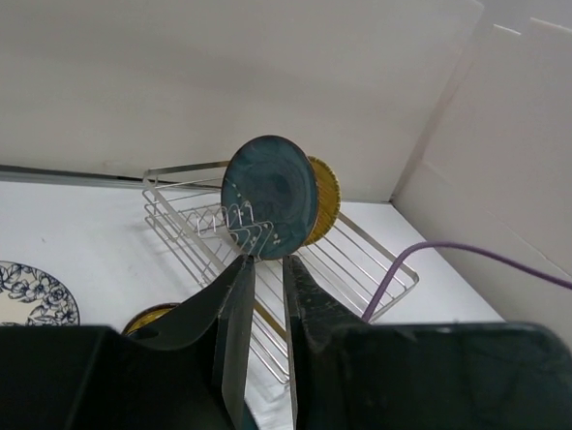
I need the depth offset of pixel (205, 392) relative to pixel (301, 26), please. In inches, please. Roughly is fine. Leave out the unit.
-26

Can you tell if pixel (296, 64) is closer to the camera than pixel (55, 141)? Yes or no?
No.

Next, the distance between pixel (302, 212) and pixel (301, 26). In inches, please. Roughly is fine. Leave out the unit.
15

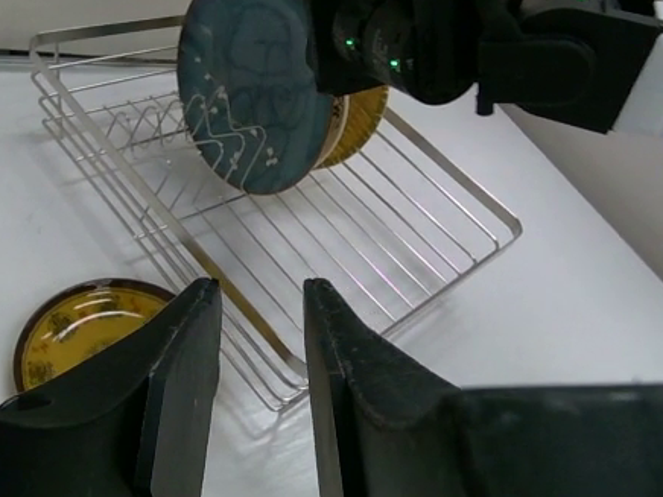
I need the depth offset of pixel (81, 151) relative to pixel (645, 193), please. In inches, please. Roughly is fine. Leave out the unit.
-11

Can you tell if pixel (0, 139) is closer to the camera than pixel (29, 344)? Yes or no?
No.

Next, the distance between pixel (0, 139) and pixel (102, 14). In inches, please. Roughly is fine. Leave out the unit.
8

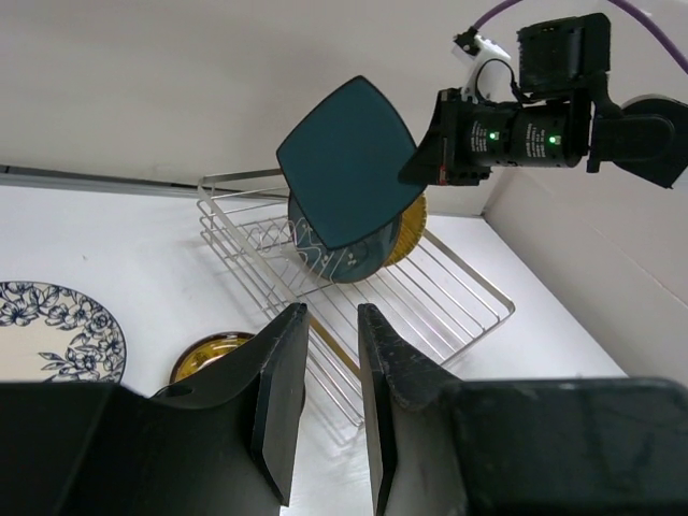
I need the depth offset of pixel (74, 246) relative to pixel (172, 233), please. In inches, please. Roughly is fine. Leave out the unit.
-3

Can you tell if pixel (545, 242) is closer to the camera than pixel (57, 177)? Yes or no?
No.

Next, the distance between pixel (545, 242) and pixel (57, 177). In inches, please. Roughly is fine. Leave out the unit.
38

